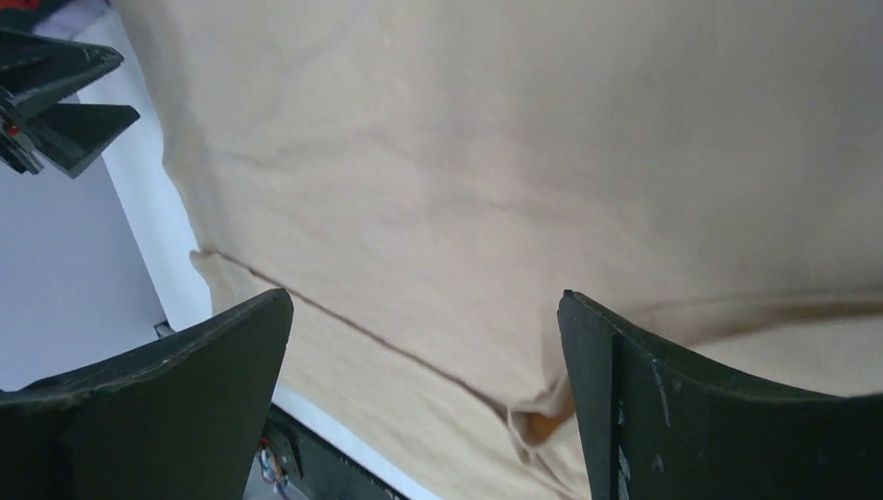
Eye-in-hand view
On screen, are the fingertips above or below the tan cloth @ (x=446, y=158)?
below
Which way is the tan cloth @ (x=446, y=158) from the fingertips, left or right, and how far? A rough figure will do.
1 cm to the right
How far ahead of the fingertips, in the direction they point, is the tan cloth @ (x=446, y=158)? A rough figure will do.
9 cm
